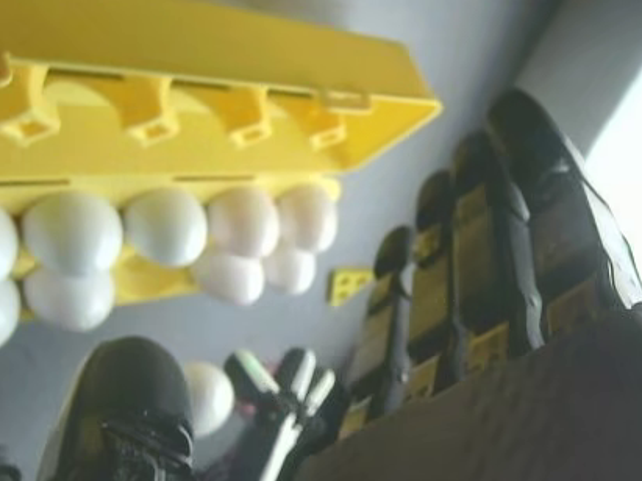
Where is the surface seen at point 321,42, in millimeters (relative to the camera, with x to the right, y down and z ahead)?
(1, -86, 239)

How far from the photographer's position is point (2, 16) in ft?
0.552

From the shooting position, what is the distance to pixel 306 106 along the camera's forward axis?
314mm

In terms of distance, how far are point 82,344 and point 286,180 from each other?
19.2 centimetres

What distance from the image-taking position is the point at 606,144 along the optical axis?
1.118 ft

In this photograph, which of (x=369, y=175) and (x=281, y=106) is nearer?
(x=281, y=106)

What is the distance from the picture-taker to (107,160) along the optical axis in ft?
0.851

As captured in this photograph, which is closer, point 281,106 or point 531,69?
point 281,106

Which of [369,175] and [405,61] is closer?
[405,61]

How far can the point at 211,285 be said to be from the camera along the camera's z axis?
33.4 centimetres

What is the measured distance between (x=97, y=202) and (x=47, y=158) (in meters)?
0.028

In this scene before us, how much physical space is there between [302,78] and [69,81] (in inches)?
3.82

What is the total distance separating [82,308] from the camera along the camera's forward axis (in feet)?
0.919

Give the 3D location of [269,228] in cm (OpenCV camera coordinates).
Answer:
(-3.0, -0.6, 31.1)

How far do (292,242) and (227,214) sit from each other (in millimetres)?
49

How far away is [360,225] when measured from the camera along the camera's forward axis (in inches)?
17.66

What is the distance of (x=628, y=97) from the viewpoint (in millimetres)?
323

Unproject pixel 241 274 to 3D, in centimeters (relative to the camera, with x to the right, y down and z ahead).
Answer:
(-4.9, 2.1, 33.1)

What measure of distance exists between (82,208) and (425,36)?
22.7 cm

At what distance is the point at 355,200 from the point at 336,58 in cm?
18.8

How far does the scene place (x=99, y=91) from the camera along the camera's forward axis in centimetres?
24.5
